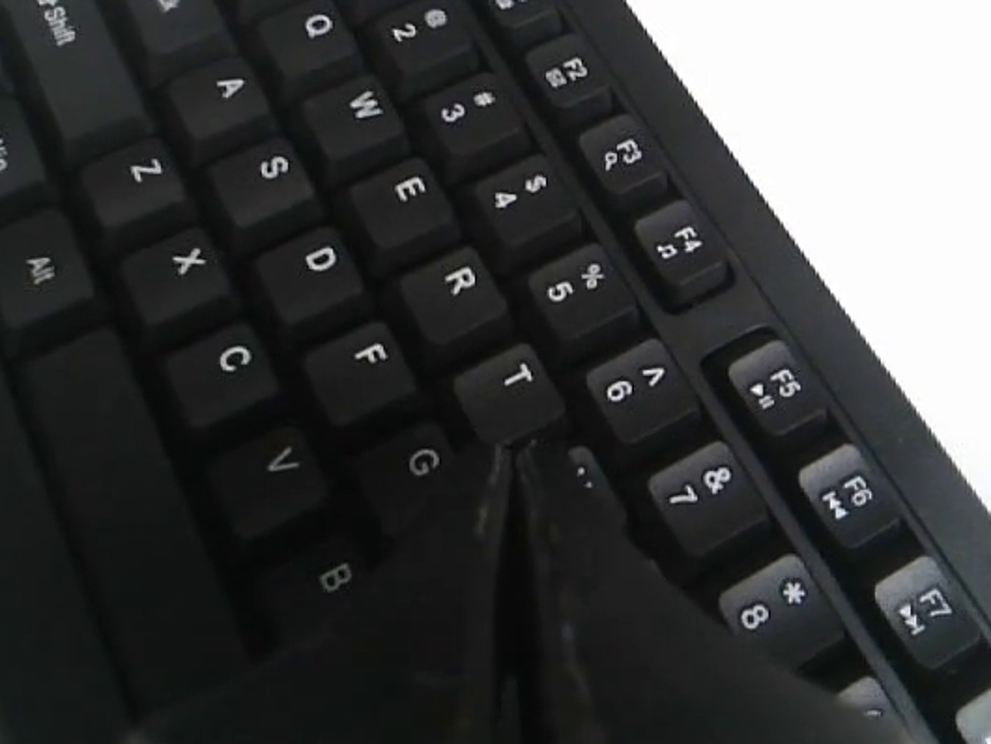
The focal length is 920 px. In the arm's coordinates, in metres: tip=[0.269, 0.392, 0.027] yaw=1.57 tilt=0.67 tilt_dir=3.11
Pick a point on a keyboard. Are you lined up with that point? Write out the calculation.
Keyboard: pixel (307, 189)
Where the gripper would land if it went straight down: (505, 565)
Offset right in the image ~ -0.034 m
Offset up in the image ~ 0.060 m
Image right, in the arm's axes = (cos(yaw), sin(yaw)) = (cos(1.57), sin(1.57)) = (0.001, 1.000)
Image up, in the arm's axes = (-sin(yaw), cos(yaw)) = (-1.000, 0.001)
Move = offset right * image right + offset up * image up = -0.034 * (0.001, 1.000) + 0.060 * (-1.000, 0.001) = (-0.060, -0.034) m
Target = tip + move = (0.269, 0.392) + (-0.060, -0.034) = (0.209, 0.358) m
Length of the move = sqrt((-0.060)**2 + (-0.034)**2) = 0.069 m
Lined up (within 0.02 m)? 0.069 >= 0.02, so no
